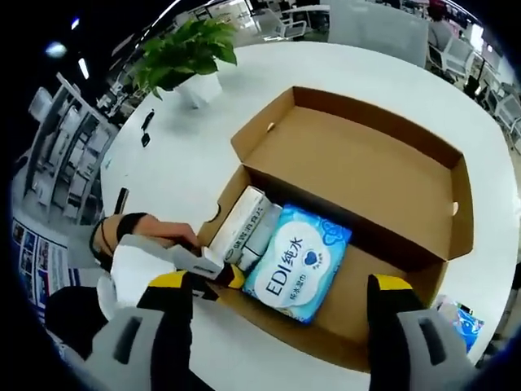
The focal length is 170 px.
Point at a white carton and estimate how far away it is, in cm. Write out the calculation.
Location: (252, 204)
Opposite edges: (227, 216), (252, 232)
Size in pixels = sqrt((252 - 227)^2 + (232 - 216)^2) = 30 px
True size: about 4.3 cm
Distance from the camera = focal length * true size / size in pixels = 170 * 4.3 / 30 = 24.4 cm
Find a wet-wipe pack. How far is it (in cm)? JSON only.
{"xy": [291, 277], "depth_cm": 18.2}
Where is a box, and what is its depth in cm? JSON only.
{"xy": [334, 155], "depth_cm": 20.2}
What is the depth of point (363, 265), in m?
0.21
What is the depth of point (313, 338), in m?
0.16
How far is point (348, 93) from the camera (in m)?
0.34
